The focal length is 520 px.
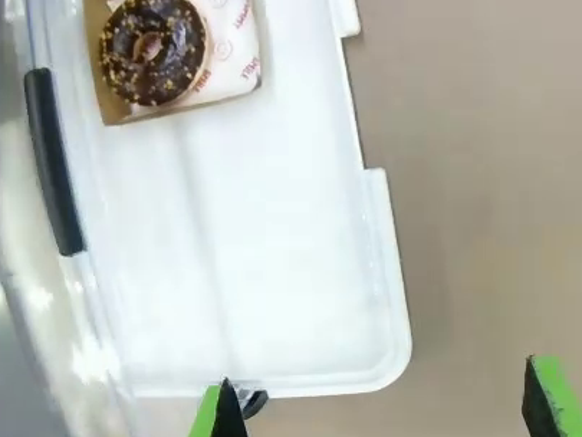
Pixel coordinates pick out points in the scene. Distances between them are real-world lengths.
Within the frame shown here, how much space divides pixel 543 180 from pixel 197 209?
0.912ft

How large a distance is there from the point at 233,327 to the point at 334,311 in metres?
0.090

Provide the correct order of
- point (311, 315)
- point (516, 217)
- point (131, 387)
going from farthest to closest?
point (131, 387) > point (311, 315) > point (516, 217)

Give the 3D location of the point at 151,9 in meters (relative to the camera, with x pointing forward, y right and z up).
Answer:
(0.376, -0.111, 0.162)

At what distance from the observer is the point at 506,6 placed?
0.345m

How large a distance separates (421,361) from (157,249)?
9.73 inches

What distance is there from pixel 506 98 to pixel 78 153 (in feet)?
1.205

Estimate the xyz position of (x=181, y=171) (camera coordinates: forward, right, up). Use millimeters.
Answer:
(424, -91, 39)

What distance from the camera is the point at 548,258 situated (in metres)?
0.377

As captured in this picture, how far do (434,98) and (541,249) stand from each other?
14.5 cm

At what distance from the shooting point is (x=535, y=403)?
4.73 inches

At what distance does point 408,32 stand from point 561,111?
131 mm

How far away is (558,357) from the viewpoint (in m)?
0.392

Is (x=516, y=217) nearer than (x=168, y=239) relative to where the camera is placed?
Yes

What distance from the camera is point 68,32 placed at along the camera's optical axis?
422mm

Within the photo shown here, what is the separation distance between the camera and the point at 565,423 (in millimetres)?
100

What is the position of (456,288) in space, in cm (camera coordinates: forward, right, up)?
(40.0, 13.2, -5.6)

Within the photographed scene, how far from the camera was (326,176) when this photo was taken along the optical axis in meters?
0.396

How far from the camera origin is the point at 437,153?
1.250ft

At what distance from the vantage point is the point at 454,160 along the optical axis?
379 millimetres

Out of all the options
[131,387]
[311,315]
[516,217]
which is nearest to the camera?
[516,217]

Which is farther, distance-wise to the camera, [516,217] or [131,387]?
[131,387]

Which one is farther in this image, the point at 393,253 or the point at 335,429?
the point at 335,429
